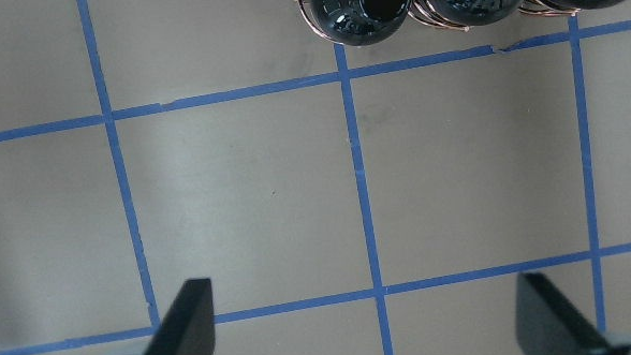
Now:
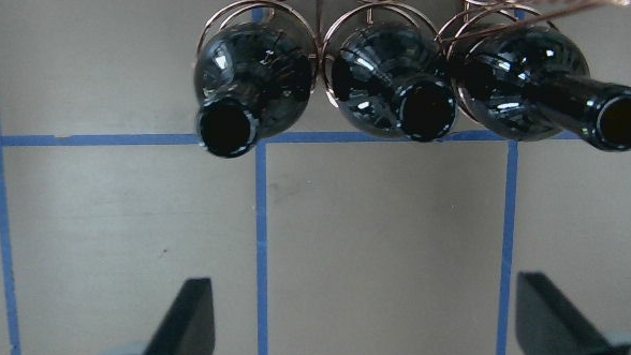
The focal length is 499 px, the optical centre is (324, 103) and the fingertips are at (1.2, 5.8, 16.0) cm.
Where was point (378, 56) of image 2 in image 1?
out of view
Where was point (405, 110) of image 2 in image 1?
out of view
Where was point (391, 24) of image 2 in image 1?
out of view
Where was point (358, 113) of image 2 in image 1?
[457, 4]
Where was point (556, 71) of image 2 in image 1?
out of view
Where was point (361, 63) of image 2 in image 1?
out of view
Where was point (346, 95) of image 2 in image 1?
out of view
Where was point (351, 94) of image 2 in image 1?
out of view
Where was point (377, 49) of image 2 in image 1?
out of view
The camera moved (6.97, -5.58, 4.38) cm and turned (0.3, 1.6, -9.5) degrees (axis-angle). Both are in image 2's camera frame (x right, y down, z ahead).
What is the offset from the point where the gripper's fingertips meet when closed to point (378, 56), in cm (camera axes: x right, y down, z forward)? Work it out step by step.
Match in image 1: out of view, so can't triangulate
Depth by eye: about 28.6 cm
Right of the camera = (x - centre x) * depth / focal length = (378 - 324) * 28.6 / 499 = 3.1 cm
Down from the camera = (y - centre y) * depth / focal length = (56 - 103) * 28.6 / 499 = -2.7 cm
From the fingertips = (right, down, depth) - fingertips = (3.1, -2.7, 28.6) - (1.2, 5.8, 16.0) = (1.9, -8.5, 12.6) cm
Between the fingers? no
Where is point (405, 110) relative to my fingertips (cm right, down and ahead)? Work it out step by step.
Match in image 1: out of view, so can't triangulate
Depth by eye: about 21.4 cm
Right of the camera = (x - centre x) * depth / focal length = (405 - 324) * 21.4 / 499 = 3.5 cm
Down from the camera = (y - centre y) * depth / focal length = (110 - 103) * 21.4 / 499 = 0.3 cm
From the fingertips = (right, down, depth) - fingertips = (3.5, 0.3, 21.4) - (1.2, 5.8, 16.0) = (2.3, -5.5, 5.4) cm
Between the fingers? no
